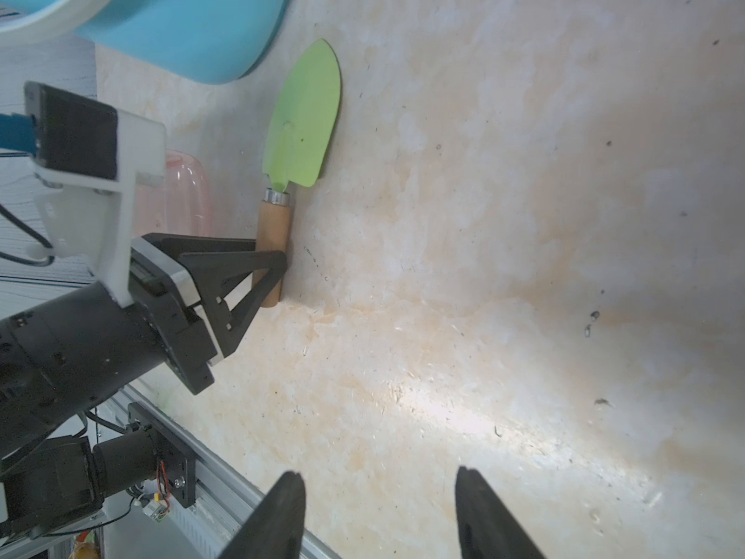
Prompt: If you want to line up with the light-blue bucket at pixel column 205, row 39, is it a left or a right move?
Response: Left, I think.

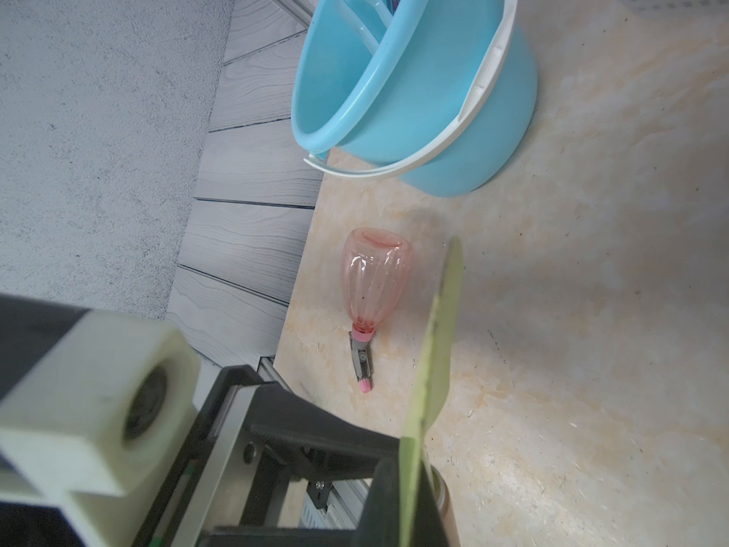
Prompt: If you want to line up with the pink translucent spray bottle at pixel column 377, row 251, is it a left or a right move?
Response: Left, I think.

